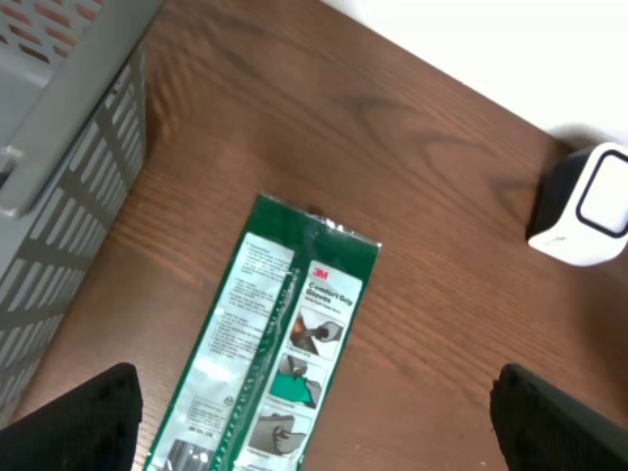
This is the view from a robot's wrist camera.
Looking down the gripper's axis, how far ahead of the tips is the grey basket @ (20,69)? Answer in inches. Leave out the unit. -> 12.8
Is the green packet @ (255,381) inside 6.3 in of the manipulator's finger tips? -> no
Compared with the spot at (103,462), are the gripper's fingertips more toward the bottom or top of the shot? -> top
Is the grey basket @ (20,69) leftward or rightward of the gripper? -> left
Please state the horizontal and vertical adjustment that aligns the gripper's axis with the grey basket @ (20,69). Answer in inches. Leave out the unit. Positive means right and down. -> [-10.2, -1.6]
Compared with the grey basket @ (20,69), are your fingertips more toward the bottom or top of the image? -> bottom
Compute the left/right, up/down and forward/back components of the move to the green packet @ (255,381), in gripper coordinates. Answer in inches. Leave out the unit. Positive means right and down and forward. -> [-2.2, 8.8, 8.9]
